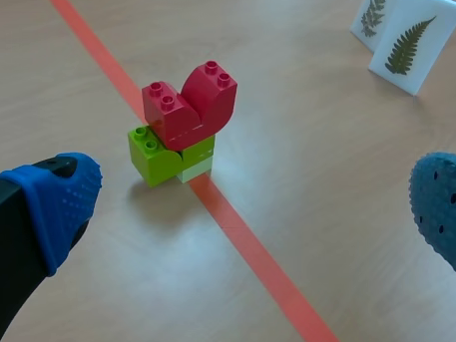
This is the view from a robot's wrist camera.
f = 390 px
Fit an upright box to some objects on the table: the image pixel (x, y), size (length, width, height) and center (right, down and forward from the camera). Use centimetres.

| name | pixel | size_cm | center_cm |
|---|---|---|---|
| green toy block | [156, 164] | [4.1, 2.5, 5.5] | [-5.9, -0.3, 31.1] |
| green toy block | [202, 151] | [2.8, 0.6, 4.4] | [-2.6, -0.7, 32.4] |

